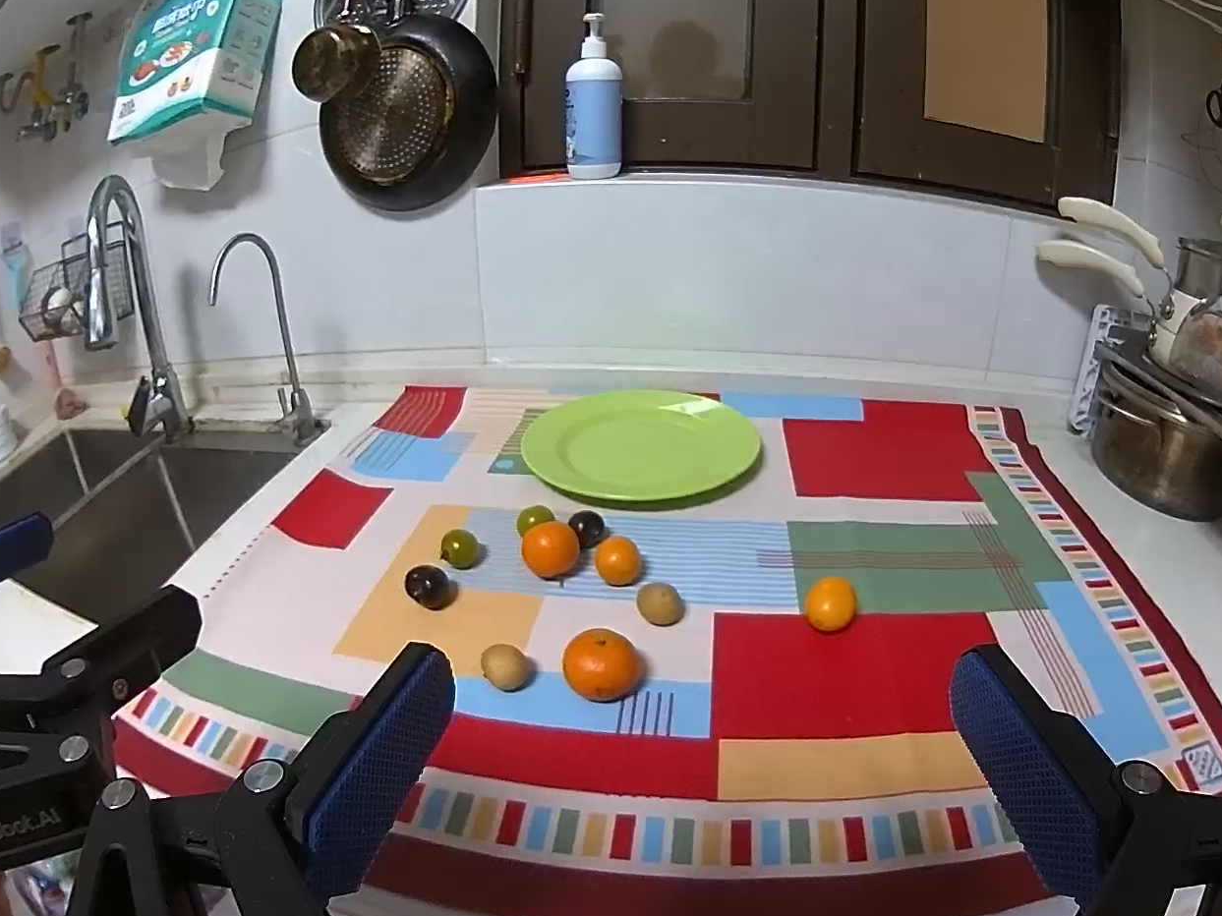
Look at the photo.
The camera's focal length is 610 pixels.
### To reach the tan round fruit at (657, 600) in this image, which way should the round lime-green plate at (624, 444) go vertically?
down

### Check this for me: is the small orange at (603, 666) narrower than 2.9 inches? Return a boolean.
true

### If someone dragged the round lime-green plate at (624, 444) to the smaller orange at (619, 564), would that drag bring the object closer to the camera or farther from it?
closer

